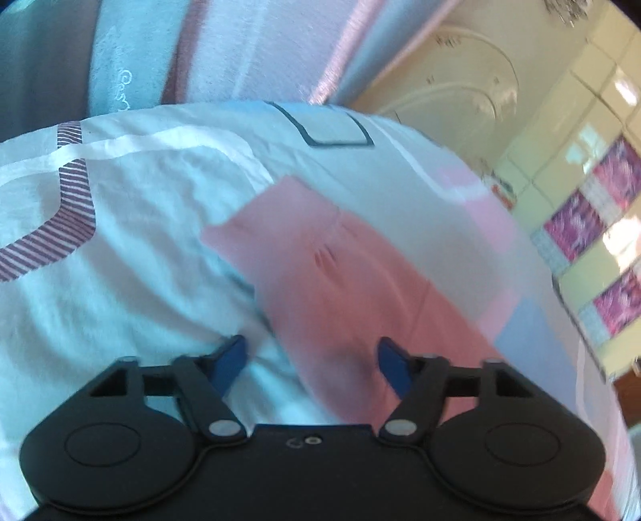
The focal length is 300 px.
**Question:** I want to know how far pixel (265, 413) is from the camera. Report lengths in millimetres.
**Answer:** That's 118 mm.

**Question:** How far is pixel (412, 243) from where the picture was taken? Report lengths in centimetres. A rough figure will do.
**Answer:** It's about 23 cm away.

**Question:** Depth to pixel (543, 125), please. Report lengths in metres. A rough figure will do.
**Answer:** Depth: 1.53 m.

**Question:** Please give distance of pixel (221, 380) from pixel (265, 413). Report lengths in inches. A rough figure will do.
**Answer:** Just about 1 in.

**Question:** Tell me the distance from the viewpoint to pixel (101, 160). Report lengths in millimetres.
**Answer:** It's about 148 mm away.

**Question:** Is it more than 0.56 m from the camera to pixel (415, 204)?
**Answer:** no

